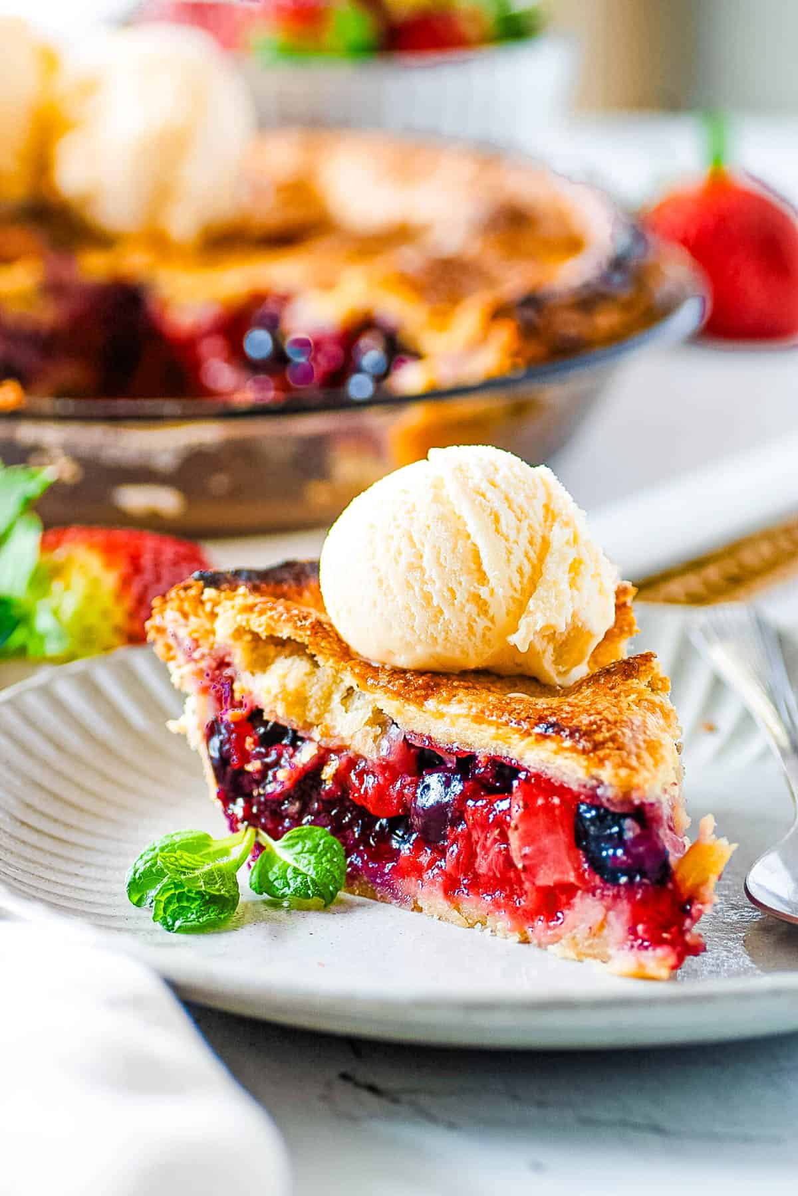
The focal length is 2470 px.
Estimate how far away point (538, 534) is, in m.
0.406
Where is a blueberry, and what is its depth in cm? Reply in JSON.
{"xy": [620, 844], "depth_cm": 37.4}
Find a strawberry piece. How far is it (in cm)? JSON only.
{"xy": [113, 580], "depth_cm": 52.1}
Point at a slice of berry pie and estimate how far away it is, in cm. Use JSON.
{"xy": [451, 774], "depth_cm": 40.0}
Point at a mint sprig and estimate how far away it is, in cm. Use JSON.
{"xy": [215, 867], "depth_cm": 38.6}
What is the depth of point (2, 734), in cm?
43.0
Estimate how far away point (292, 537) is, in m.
0.614
